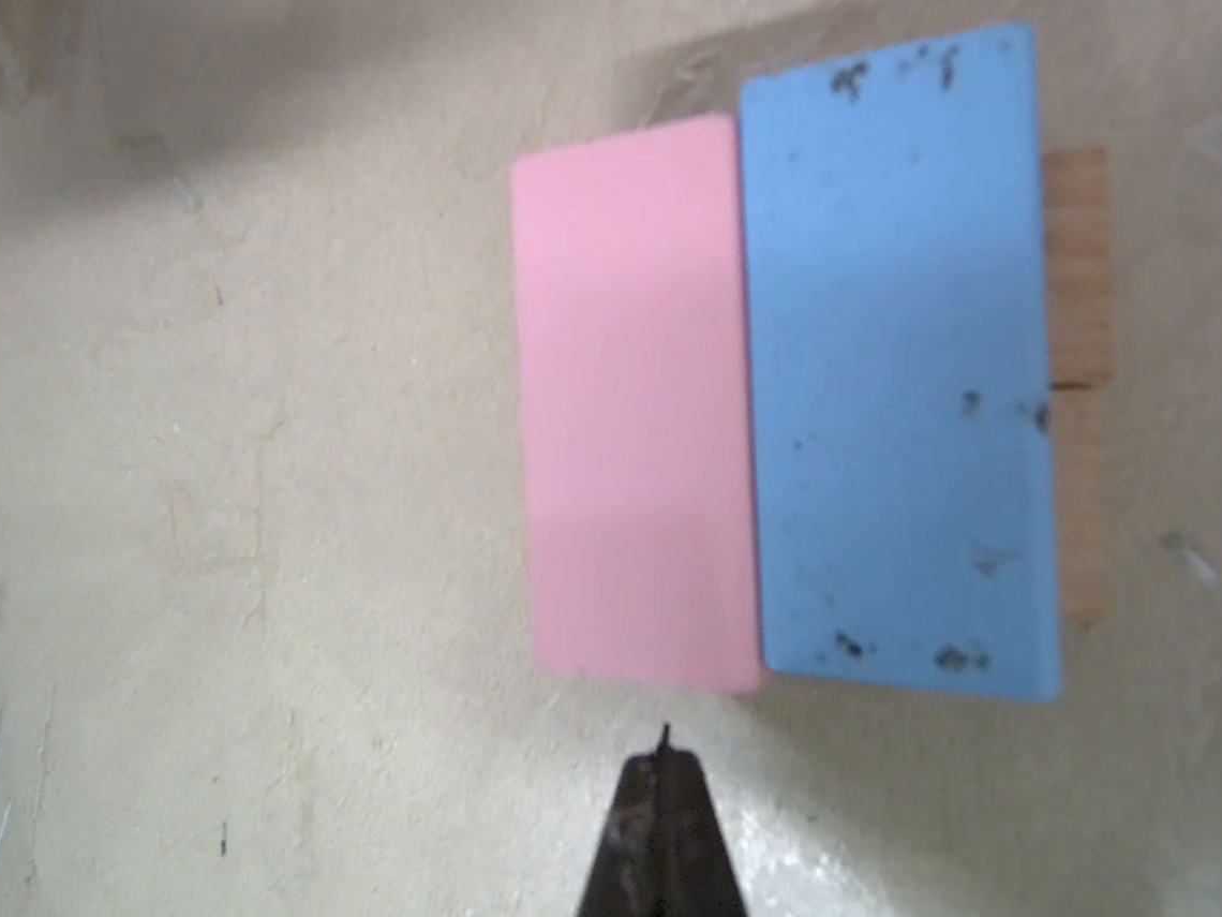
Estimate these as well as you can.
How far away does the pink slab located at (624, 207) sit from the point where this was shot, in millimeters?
Close to 84 millimeters.
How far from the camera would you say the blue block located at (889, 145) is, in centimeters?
I'd estimate 7.3 centimeters.
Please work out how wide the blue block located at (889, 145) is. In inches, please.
Roughly 1.1 inches.
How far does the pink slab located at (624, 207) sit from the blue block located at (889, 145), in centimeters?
Close to 3.0 centimeters.
